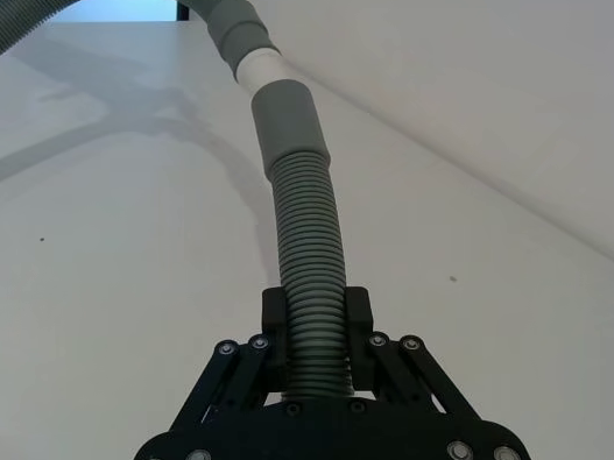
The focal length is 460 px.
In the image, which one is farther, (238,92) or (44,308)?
(238,92)

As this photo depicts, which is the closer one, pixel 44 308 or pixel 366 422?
pixel 366 422

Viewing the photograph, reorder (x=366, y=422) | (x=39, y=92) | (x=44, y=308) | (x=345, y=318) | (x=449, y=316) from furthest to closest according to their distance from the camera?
(x=39, y=92) > (x=449, y=316) > (x=44, y=308) > (x=345, y=318) > (x=366, y=422)

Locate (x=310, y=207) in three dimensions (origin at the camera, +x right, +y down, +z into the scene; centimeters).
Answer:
(0.1, -0.8, 17.7)

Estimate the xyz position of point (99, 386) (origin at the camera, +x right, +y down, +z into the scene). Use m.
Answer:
(-0.110, 0.083, 0.236)

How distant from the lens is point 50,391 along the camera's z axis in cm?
22.9

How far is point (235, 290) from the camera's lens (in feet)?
1.002

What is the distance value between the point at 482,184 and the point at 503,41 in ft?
0.433

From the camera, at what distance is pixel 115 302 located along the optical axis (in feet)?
0.924

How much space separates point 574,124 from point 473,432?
36.4 cm

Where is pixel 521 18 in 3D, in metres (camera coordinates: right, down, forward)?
(0.181, -0.179, 0.391)

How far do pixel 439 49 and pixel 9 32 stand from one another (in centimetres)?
37.1

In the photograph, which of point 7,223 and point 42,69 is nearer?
point 7,223

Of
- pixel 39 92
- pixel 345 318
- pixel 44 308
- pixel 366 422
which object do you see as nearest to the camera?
pixel 366 422

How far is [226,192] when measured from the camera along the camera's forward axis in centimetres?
38.3

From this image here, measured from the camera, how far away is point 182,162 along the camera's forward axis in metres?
0.405

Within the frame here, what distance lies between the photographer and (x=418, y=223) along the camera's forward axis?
1.307 feet

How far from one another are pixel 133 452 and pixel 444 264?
0.837 feet

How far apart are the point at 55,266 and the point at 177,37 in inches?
17.33

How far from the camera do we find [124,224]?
336 millimetres

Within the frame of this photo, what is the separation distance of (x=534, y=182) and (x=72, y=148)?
425 millimetres

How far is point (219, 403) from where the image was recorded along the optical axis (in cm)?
13.1

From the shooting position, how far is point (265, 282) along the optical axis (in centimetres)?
31.5
